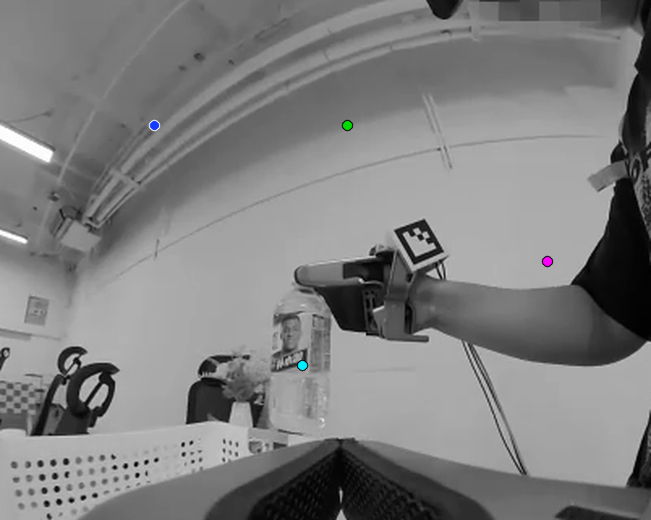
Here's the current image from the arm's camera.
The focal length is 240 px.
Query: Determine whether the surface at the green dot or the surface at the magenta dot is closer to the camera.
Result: The surface at the magenta dot.
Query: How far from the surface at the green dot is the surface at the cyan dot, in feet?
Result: About 5.7ft.
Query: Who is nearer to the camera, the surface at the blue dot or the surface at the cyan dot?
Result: The surface at the cyan dot.
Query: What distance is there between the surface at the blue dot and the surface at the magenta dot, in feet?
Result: About 11.1ft.
